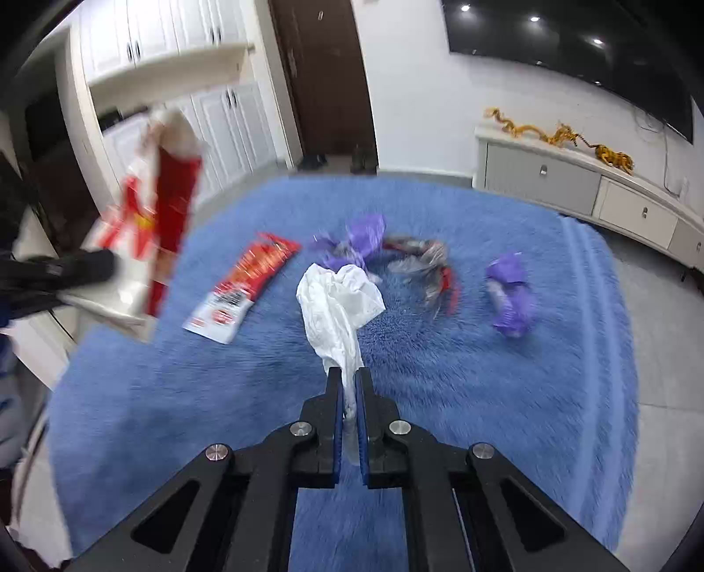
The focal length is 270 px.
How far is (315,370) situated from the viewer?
0.176 meters

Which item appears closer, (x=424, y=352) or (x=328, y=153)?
(x=424, y=352)

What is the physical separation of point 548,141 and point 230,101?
212.5cm

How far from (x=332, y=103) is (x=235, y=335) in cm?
232.8

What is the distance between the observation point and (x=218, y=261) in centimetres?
30.1

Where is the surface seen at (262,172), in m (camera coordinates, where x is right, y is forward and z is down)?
(-0.755, 2.091, -1.171)

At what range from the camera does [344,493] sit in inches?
4.62

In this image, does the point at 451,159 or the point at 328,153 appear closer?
the point at 451,159

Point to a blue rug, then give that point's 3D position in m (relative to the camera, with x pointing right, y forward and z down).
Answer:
[484,396], at (0.082, 0.141, 0.054)

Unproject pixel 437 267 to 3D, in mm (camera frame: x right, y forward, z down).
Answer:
(68, 199, -30)

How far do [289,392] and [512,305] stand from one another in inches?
6.27

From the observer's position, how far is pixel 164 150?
0.100 m

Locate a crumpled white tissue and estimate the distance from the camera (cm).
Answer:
(339, 304), 13.6 cm

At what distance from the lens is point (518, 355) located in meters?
0.154

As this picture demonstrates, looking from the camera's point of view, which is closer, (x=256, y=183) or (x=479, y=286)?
(x=479, y=286)

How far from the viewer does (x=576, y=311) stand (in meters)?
0.165

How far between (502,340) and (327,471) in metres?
0.154

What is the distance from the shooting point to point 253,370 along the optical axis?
18.3 cm

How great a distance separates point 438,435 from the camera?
131mm
